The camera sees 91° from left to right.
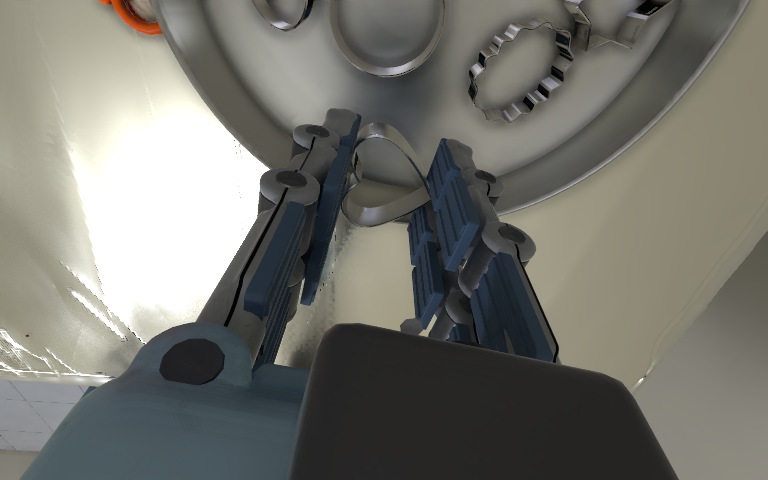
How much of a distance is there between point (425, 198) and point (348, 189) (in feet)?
0.109

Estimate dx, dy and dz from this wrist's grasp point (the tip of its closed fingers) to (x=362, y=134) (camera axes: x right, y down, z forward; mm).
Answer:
(-9, -26, 2)

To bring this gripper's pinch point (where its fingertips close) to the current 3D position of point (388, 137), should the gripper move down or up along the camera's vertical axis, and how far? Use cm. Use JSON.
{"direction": "up", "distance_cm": 2.4}

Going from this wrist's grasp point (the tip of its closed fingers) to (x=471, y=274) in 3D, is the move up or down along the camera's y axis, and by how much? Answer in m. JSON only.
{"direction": "down", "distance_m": 0.025}

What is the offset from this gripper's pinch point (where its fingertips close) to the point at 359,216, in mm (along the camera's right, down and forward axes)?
(-12, 5, 24)

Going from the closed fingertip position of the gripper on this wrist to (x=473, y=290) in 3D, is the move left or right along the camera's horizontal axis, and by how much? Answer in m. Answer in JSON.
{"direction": "right", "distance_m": 0.025}

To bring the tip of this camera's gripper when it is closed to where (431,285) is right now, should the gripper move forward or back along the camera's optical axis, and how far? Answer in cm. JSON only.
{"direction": "back", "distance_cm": 2.4}

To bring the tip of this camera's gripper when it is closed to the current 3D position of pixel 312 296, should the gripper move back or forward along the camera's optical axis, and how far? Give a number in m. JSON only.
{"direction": "back", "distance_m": 0.025}

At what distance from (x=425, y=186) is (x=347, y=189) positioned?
0.036 m

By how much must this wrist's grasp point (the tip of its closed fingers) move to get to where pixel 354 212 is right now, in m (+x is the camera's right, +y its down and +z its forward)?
(-0.014, 0.003, 0.025)

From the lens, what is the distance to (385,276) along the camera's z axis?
0.265 m

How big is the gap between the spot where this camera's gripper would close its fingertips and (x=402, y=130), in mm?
66

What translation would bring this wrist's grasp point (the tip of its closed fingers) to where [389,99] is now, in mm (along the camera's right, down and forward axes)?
(2, -55, 41)

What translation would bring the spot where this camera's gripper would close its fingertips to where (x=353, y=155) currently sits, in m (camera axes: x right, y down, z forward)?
(-0.013, -0.019, 0.005)

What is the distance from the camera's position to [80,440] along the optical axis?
0.039 meters

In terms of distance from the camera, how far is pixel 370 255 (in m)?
0.254

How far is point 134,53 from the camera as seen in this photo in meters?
0.184

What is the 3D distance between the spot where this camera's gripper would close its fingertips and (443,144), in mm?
32

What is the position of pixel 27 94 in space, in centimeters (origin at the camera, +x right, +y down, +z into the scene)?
(-18.6, -7.6, 19.7)

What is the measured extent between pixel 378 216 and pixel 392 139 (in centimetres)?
4.0
